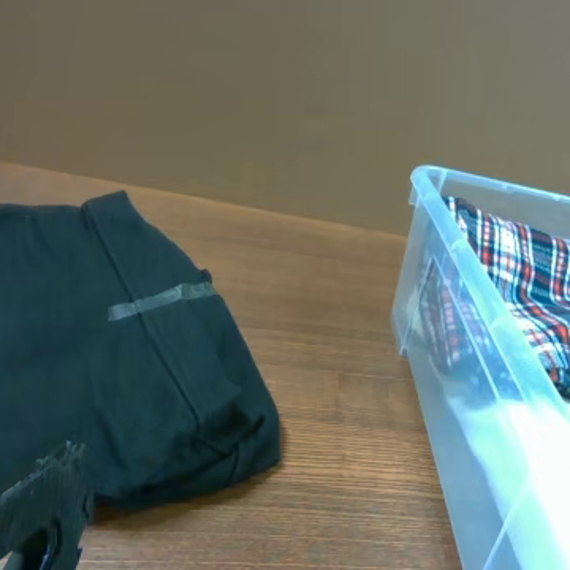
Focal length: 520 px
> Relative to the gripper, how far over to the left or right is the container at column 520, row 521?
About 2.9 inches right, I think.
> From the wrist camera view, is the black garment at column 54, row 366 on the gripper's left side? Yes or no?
Yes
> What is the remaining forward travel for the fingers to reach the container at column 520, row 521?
Close to 3.0 inches.
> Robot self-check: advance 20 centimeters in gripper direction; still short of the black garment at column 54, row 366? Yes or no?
No
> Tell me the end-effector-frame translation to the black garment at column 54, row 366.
Move the gripper 6.1 inches left, 3.5 inches down and 6.2 inches forward.
